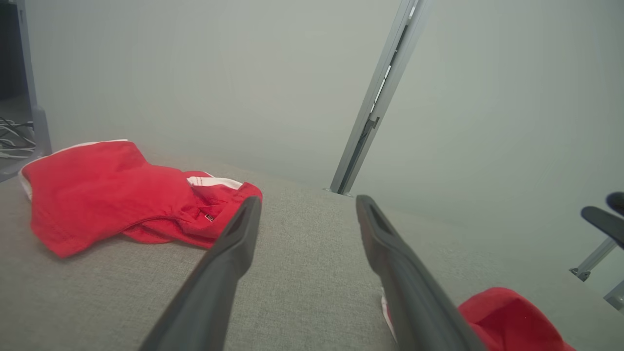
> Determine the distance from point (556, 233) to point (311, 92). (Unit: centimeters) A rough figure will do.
Point (556, 233) and point (311, 92) sit about 101 centimetres from each other.
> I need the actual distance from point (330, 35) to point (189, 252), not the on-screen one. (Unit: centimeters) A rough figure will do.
The direct distance between point (330, 35) and point (189, 252) works out to 60 centimetres.
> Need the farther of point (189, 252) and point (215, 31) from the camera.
When point (189, 252) and point (215, 31) are compared by camera distance, the farther is point (215, 31).
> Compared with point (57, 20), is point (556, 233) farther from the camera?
Yes
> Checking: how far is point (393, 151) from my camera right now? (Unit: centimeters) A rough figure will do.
Point (393, 151) lies at roughly 75 centimetres from the camera.
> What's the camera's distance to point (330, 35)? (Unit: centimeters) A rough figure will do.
Point (330, 35) sits 60 centimetres from the camera.
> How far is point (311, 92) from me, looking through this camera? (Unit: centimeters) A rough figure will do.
The depth at point (311, 92) is 67 centimetres.
